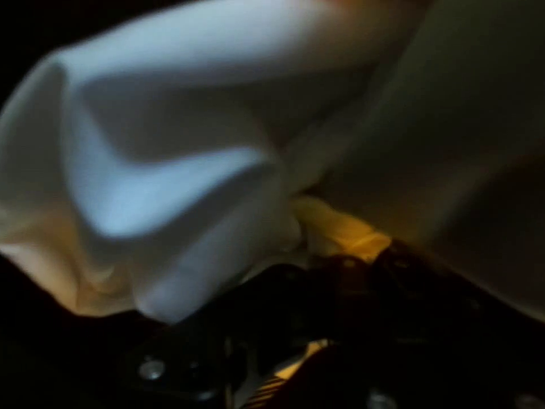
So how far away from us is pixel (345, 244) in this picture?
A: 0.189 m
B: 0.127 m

B

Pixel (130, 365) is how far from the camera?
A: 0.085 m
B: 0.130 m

A

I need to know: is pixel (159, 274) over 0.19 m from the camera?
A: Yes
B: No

B

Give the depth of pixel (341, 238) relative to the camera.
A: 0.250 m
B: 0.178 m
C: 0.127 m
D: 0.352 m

C

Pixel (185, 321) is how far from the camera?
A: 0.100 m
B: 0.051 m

A

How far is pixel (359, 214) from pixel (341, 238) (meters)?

0.010 m

